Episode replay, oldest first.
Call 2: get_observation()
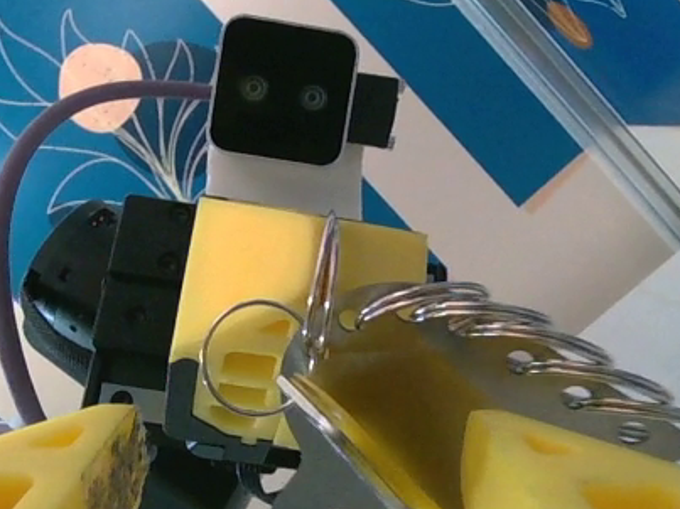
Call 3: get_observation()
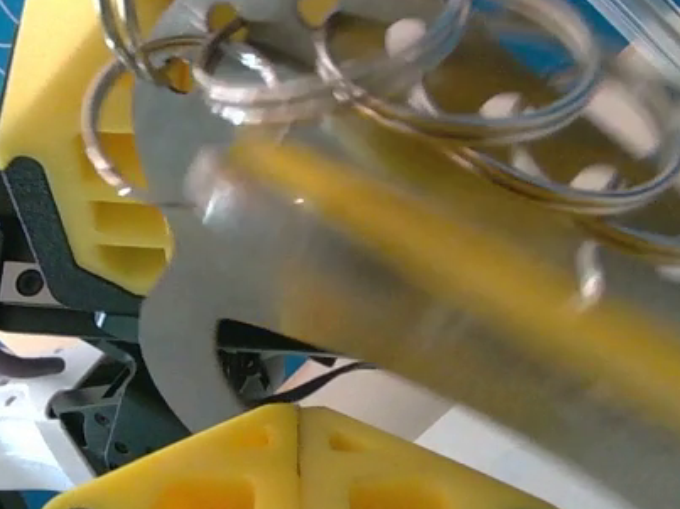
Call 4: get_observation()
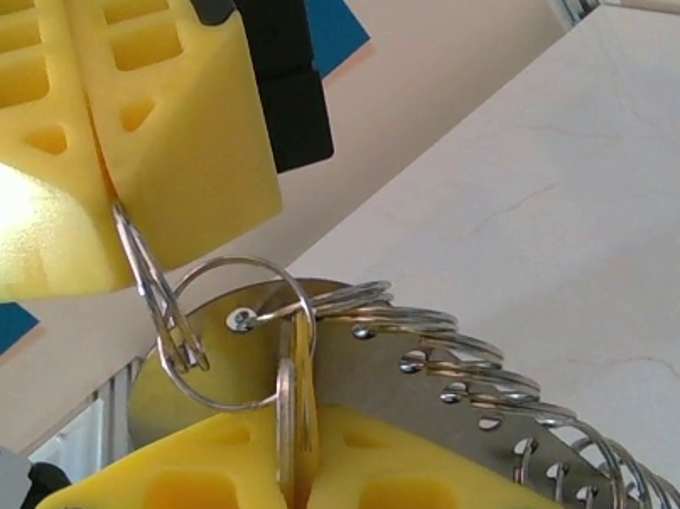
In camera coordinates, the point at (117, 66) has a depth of 9.4 centimetres.
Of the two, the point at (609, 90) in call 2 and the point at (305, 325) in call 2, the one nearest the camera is the point at (305, 325) in call 2.
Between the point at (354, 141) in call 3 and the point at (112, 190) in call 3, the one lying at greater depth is the point at (112, 190) in call 3.
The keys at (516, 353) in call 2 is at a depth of 10.3 centimetres.
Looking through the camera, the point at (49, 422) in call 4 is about 87.9 centimetres away.
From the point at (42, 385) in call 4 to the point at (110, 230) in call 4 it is 87.2 centimetres.
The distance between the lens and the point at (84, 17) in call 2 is 73.6 centimetres.
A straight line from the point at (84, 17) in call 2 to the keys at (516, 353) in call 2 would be 76.9 centimetres long.
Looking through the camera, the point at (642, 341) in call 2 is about 65.3 centimetres away.
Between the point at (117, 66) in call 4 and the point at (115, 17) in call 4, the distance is 1.4 centimetres.
